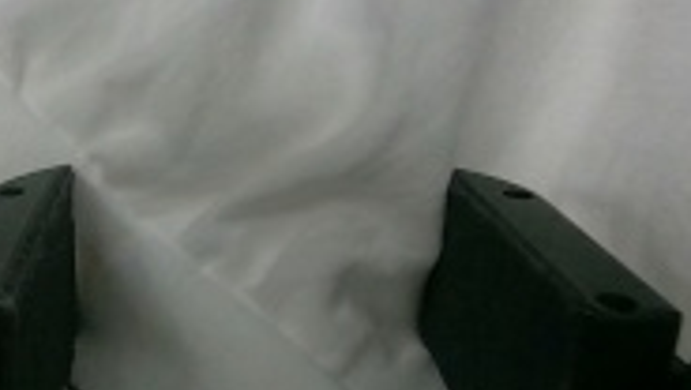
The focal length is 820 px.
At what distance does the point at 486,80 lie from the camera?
125 millimetres

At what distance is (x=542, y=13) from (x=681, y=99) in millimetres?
22

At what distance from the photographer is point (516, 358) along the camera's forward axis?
0.087 m

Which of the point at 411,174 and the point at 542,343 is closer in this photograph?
the point at 542,343

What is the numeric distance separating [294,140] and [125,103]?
3.0 centimetres

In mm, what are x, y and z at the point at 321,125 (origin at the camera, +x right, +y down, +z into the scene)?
(-4, -10, 120)

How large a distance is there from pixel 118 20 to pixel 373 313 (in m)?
0.063

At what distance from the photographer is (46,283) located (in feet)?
0.274

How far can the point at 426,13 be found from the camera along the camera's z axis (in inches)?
4.79

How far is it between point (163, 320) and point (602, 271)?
59mm

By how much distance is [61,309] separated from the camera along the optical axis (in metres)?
0.092

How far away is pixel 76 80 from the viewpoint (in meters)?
0.134

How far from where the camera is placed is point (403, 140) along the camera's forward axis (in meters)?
0.120

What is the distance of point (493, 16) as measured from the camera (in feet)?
0.406

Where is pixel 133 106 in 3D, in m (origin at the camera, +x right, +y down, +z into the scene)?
(-0.034, -0.014, 0.128)

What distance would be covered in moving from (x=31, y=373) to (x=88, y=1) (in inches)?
3.11

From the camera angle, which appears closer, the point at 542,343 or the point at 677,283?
the point at 542,343

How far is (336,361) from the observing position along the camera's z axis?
11.3cm

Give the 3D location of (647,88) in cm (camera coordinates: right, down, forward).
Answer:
(4.0, -1.5, 12.3)

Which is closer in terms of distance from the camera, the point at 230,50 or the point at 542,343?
the point at 542,343
